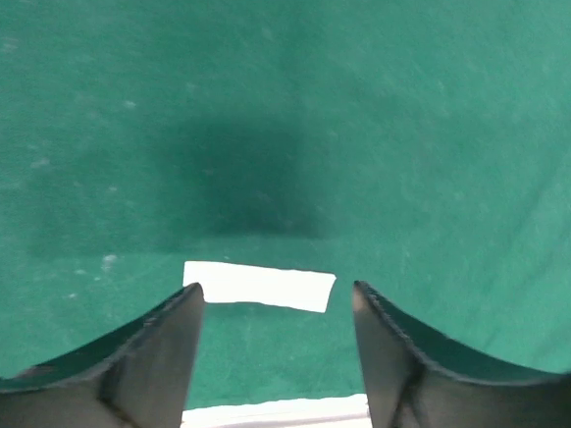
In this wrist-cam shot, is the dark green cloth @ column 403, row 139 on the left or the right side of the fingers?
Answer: right
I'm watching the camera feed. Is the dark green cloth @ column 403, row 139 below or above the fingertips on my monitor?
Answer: above
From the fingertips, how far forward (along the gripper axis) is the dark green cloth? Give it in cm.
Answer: 4.4 cm
